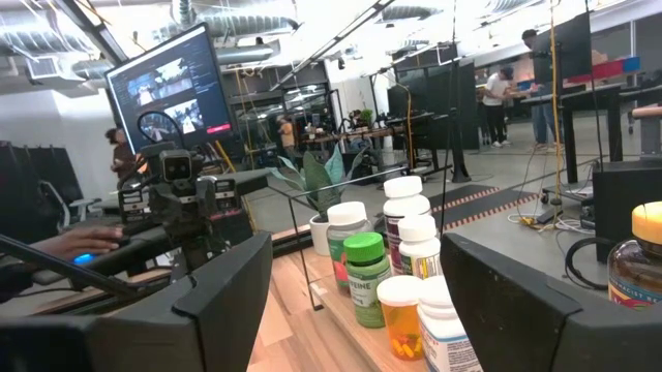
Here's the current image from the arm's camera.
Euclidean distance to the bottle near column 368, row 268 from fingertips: 0.25 m
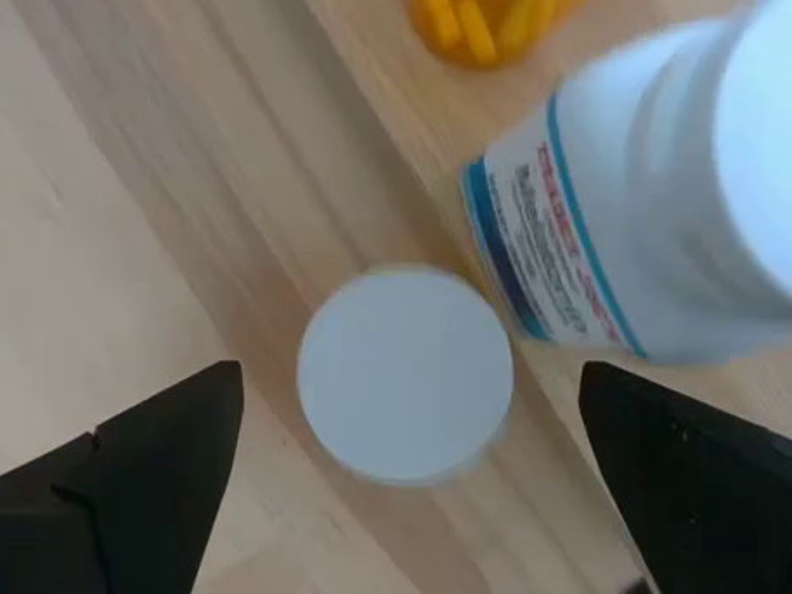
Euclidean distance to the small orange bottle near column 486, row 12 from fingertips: 0.09 m
